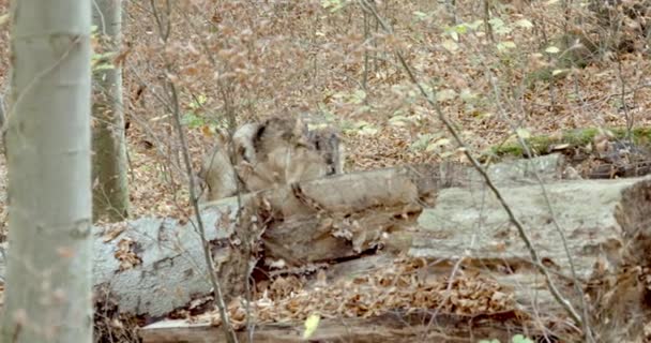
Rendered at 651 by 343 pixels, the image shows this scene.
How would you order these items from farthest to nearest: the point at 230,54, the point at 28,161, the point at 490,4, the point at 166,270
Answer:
the point at 490,4
the point at 166,270
the point at 230,54
the point at 28,161

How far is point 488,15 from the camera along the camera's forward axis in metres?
20.9

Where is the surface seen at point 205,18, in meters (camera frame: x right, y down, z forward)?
(-0.90, -1.14, 12.84)

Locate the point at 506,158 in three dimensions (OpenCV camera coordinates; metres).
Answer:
(1.32, -0.10, 12.57)

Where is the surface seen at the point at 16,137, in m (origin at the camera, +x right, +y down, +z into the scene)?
(-0.84, -0.09, 4.68)

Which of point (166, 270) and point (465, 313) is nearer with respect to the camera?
point (465, 313)

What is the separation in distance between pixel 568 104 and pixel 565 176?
25.7 feet

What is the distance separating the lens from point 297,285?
472 inches

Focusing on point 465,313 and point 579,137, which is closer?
point 465,313

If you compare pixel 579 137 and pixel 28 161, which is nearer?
pixel 28 161

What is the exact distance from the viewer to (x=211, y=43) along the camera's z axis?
9.41 metres

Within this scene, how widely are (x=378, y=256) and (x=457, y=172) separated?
804mm

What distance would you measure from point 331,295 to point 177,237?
44.4 inches

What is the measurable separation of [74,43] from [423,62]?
14.1 meters

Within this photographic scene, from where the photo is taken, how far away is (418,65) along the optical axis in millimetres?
15781

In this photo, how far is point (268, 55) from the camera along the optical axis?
11.6m

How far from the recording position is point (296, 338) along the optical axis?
32.9 ft

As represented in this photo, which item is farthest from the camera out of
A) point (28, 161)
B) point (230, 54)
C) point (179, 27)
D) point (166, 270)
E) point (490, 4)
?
point (490, 4)

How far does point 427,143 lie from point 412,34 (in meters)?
3.61

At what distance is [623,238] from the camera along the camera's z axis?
9516 mm

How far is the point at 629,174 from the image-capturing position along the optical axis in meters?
12.6

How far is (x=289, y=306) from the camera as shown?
1075 centimetres

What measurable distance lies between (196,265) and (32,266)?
6780 mm
